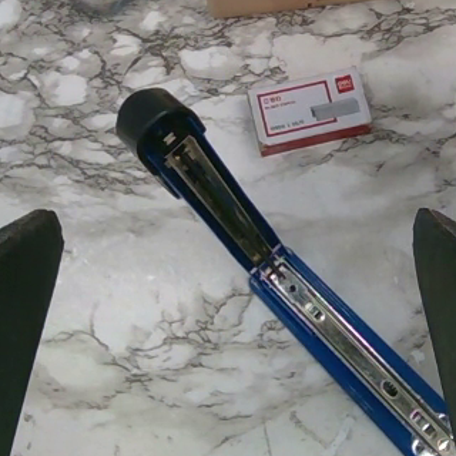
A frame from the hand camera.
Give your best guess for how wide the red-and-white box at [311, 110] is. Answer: 1.6 in
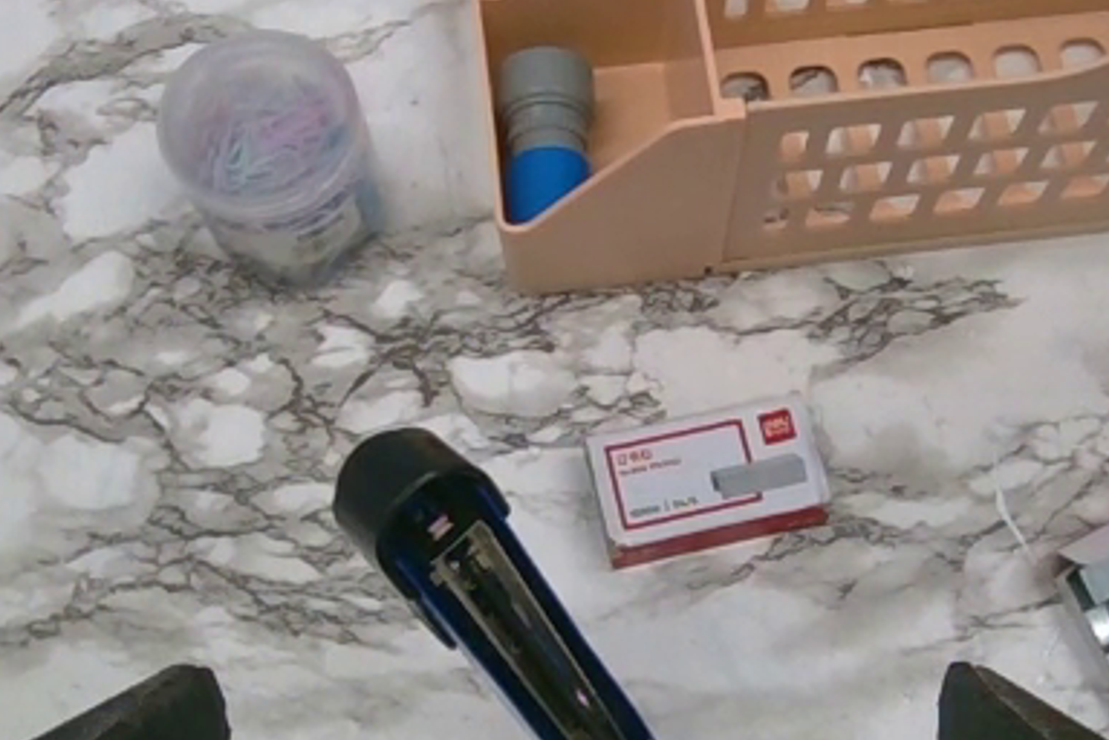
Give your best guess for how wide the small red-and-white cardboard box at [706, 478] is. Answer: 1.6 in
